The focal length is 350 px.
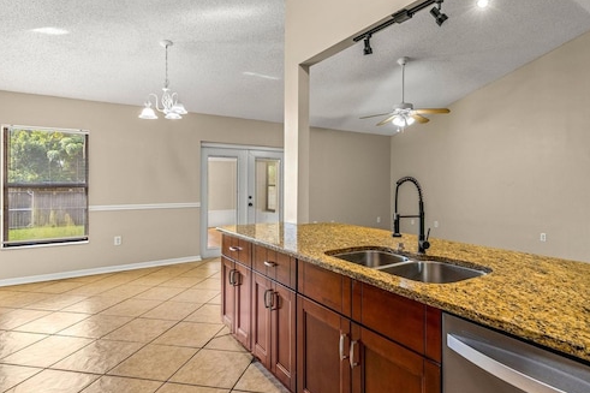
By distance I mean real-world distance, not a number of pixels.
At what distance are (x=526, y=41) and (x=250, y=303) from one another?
5.07 meters

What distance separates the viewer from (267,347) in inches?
91.3

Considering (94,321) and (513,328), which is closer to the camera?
(513,328)

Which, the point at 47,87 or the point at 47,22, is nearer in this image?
the point at 47,22

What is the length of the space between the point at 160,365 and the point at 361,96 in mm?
4686

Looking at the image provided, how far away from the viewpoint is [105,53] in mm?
3844

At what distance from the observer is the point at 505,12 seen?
152 inches

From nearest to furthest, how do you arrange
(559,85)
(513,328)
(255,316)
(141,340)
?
1. (513,328)
2. (255,316)
3. (141,340)
4. (559,85)

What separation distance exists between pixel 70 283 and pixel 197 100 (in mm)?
2956

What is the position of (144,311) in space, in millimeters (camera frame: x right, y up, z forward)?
(-1491, -1145, 3629)

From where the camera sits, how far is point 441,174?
679 cm

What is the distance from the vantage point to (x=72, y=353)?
279cm

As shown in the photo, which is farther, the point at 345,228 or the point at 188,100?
the point at 188,100

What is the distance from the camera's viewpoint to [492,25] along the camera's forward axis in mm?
4089

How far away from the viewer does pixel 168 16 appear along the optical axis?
3256mm

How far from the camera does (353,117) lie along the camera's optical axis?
654cm

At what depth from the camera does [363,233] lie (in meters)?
2.61

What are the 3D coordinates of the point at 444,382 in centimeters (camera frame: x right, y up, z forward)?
(49, -60, 114)

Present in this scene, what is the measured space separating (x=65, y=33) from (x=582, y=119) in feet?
21.4

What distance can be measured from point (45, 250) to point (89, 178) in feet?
3.49

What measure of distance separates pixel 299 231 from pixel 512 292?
1.66m

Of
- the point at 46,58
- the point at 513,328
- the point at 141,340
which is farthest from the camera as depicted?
the point at 46,58

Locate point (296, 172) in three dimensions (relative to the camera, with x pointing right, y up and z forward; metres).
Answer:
(0.02, 0.22, 3.06)
